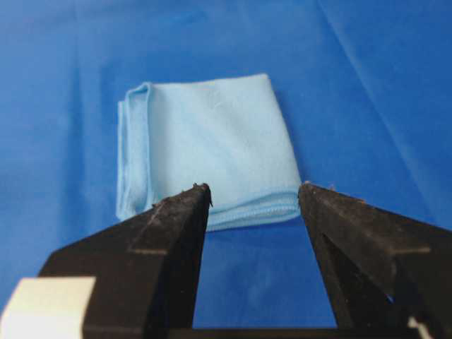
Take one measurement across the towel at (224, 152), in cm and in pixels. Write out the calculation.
Real size ≈ 14.8 cm
Endpoints: (118, 160), (292, 148)
Size in the image = √((292 - 118)² + (160 - 148)²) = 174 px
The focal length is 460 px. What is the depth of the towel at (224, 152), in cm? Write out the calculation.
Depth = focal length × real size / size in the image = 460 × 14.8 / 174 = 39.1 cm
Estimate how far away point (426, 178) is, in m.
0.375
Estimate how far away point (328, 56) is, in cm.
48.2
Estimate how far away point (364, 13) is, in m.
0.532
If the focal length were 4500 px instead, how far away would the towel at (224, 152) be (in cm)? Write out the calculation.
Depth = focal length × real size / size in the image = 4500 × 14.8 / 174 = 382.8 cm
